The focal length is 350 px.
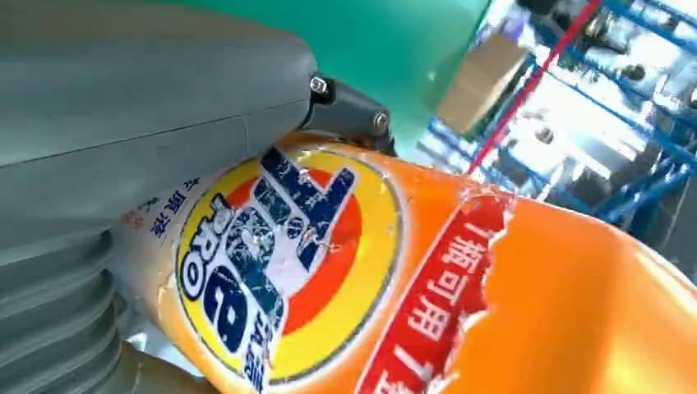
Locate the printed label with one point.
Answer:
(279, 263)

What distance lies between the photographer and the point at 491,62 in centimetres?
86.5
